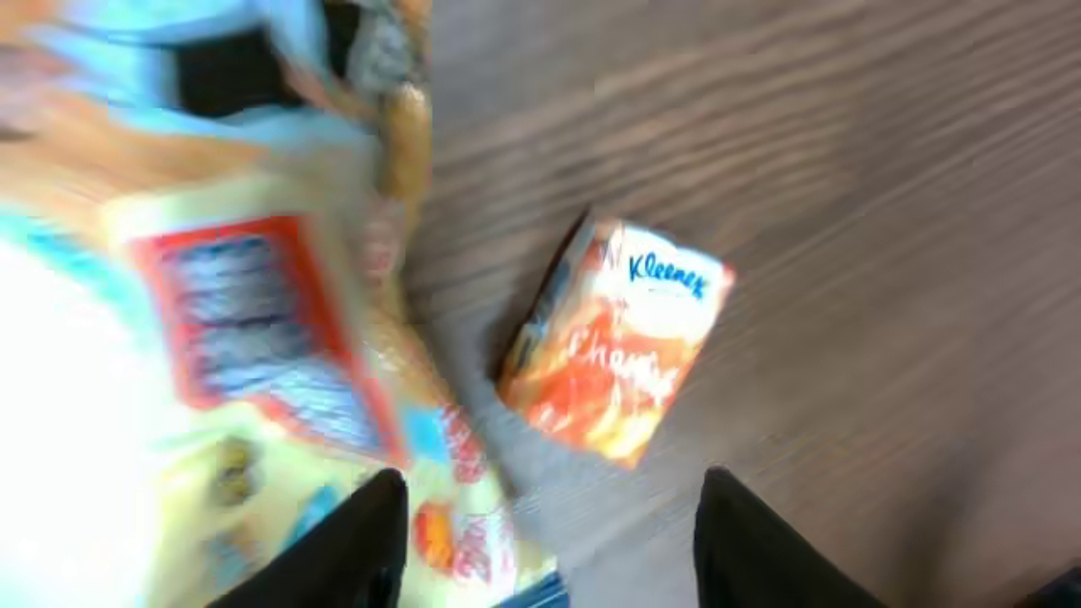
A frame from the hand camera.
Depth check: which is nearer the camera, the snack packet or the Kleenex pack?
snack packet

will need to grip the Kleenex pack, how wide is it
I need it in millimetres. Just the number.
55

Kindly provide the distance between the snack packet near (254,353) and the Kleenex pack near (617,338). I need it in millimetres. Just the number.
101

